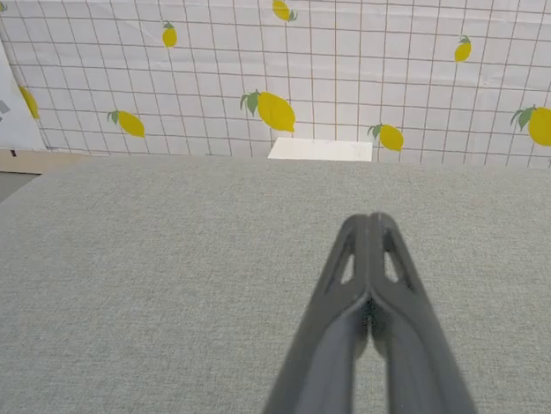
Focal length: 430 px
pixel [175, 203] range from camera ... 40 centimetres
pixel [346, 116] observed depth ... 92 centimetres
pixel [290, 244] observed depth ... 33 centimetres
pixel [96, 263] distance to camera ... 34 centimetres
